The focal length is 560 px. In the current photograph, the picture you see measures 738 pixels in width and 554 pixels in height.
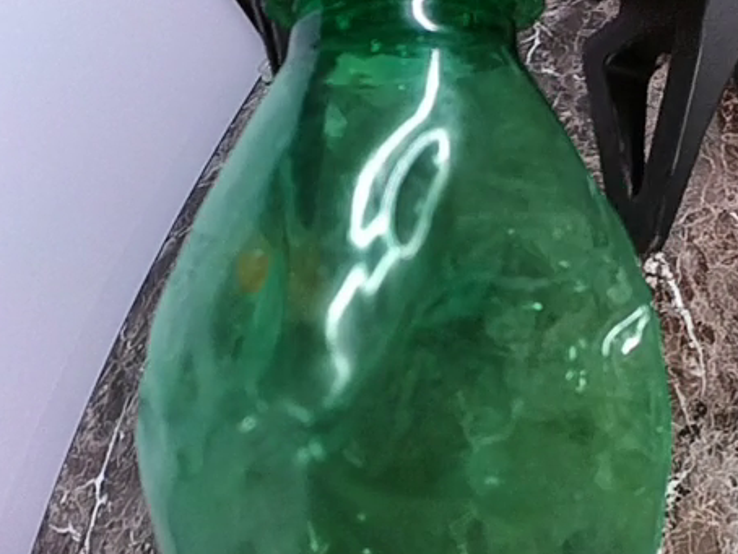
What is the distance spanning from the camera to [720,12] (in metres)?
0.099

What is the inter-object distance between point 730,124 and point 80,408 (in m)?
0.793

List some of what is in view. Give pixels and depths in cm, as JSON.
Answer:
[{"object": "bottle", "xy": [412, 364], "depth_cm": 5.1}]

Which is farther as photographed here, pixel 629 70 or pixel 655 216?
pixel 629 70

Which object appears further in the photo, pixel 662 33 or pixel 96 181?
pixel 96 181

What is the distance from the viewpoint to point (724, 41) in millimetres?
101

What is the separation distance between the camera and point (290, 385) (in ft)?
0.170

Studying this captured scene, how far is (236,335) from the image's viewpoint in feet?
0.180

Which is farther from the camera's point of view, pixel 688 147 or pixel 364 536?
pixel 688 147

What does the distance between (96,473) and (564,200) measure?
0.624m

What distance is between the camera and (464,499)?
48 millimetres

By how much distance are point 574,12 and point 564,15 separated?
0.014 m

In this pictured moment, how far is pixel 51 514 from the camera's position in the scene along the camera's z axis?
0.541m

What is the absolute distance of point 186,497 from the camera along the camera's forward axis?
54mm

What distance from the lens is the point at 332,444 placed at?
0.164 ft

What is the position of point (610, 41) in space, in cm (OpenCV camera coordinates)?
(6.9, -6.8, 14.1)

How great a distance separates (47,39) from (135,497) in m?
0.573

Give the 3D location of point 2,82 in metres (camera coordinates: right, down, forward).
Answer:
(-0.453, -0.235, 0.555)
